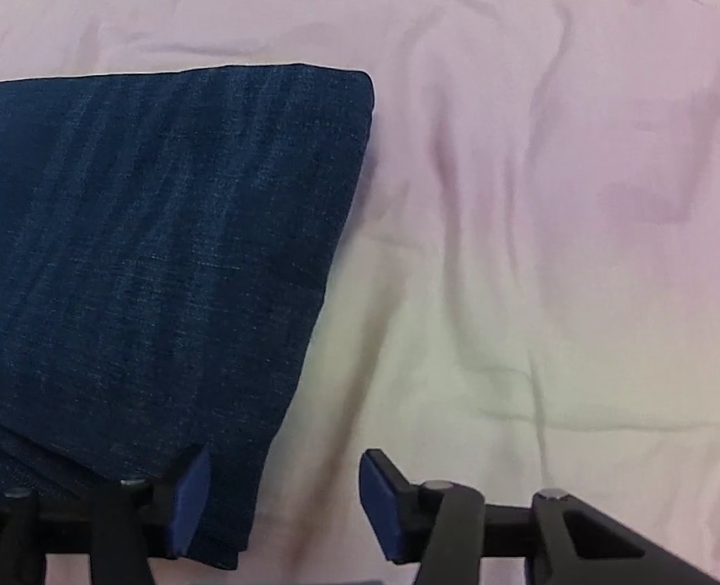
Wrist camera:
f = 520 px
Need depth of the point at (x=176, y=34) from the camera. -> 31.3 centimeters.
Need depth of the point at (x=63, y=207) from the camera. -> 23.3 centimeters.
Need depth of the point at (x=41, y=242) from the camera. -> 22.7 centimeters.
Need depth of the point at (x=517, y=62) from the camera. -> 28.9 centimeters.
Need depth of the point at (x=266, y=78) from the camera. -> 24.3 centimeters.
